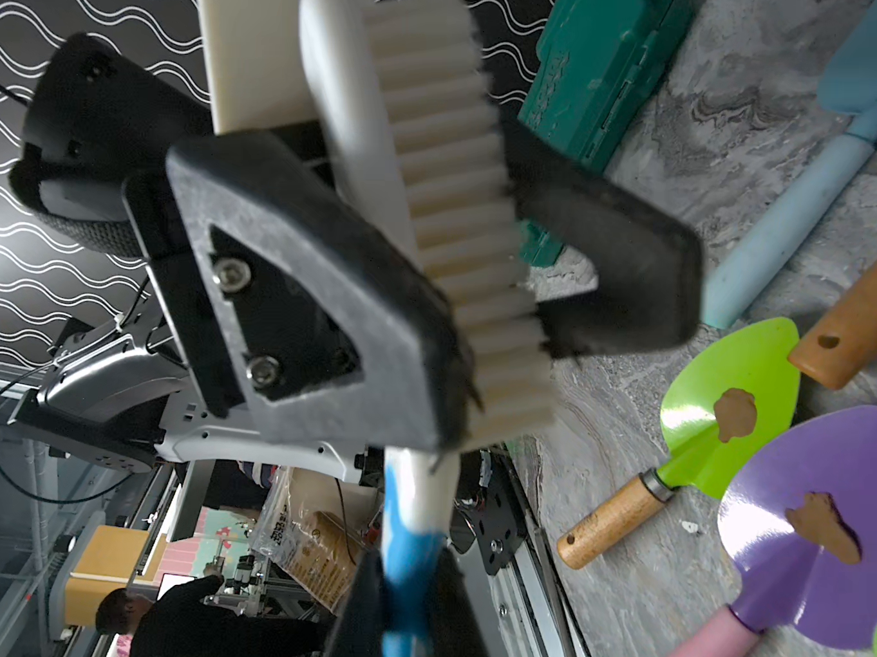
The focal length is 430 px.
How much reach is still needed along the approach axis to get level with the purple-bladed hand trowel at (827, 483)? Answer: 3.4 in
Which way, and how far, should the hand shift sideways to be centered on the purple-bladed hand trowel at (827, 483)? Answer: 7.3 in right
